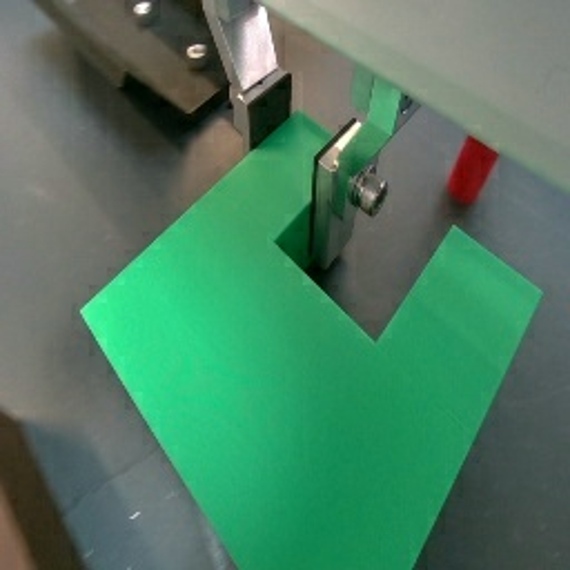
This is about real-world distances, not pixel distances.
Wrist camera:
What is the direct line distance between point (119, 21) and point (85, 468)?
198 mm
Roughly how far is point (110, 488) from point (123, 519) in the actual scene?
9 mm
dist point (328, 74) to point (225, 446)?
176 mm
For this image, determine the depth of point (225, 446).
89 mm
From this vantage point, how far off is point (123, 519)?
110 mm
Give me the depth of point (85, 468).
116 mm
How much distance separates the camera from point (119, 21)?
213 mm
